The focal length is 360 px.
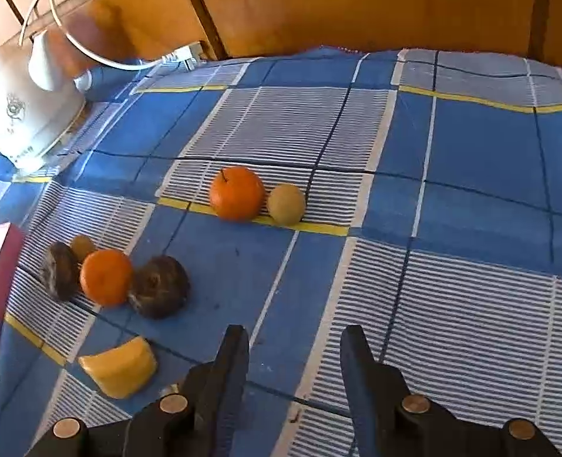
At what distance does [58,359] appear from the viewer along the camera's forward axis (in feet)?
0.77

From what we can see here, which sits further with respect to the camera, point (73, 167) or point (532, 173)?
point (73, 167)

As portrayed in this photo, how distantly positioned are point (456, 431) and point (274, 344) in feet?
0.49

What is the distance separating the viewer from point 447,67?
0.982 feet

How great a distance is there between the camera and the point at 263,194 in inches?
9.94

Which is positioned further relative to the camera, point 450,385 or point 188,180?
point 188,180

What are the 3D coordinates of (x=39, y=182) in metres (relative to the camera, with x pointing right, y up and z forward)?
(-0.315, 0.062, 0.391)

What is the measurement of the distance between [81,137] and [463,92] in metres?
0.45

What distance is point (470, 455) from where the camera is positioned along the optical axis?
2.34 inches

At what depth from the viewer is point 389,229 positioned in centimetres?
22.4

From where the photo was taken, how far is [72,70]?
1.773 feet

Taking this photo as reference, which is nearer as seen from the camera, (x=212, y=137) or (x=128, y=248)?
(x=128, y=248)

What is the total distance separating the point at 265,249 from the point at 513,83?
0.27 m

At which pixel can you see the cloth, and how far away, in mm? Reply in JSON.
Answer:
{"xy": [536, 240], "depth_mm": 187}

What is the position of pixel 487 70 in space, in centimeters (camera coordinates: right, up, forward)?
(19.9, 15.6, 28.5)

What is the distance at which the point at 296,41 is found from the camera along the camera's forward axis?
0.39m

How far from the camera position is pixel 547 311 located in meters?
0.16

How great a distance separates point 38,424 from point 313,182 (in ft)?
0.94
